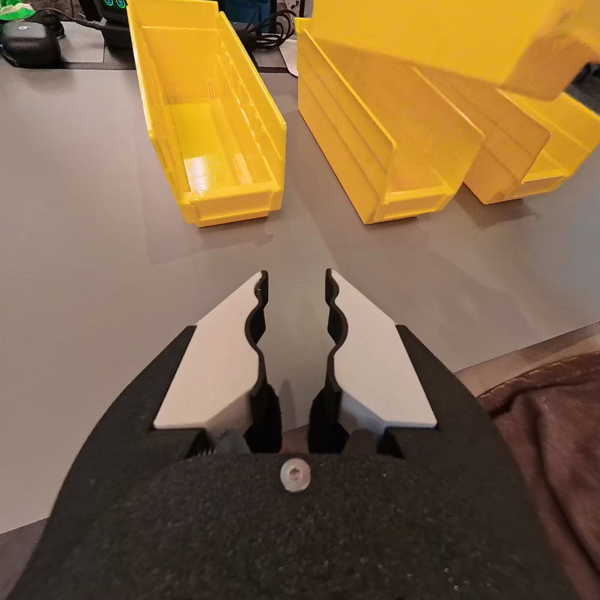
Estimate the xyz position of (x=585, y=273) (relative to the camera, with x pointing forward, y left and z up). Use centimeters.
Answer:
(31.9, -36.2, 3.3)

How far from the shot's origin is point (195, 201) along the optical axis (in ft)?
0.744

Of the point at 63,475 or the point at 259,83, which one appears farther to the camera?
the point at 259,83

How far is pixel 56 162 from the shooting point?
0.962 feet

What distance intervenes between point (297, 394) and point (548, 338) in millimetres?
273

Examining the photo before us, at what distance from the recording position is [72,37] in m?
0.435

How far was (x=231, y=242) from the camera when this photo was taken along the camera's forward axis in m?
0.272

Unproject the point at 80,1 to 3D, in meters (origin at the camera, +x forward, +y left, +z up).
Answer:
(1.261, 1.098, 1.494)

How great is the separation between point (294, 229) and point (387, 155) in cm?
11.8

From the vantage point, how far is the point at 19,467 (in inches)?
6.47

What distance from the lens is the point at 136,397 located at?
2.69 inches

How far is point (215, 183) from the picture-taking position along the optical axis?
1.016 ft

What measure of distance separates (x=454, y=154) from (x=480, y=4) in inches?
5.18

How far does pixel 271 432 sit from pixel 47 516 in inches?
5.71

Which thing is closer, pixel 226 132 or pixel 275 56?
pixel 226 132

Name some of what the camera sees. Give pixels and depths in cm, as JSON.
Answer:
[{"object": "brown cloth", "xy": [545, 438], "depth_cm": 22.9}, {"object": "grey table", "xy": [81, 211], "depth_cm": 26.6}]

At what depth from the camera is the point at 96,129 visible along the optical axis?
33.1 cm

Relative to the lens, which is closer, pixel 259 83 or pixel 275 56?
pixel 259 83
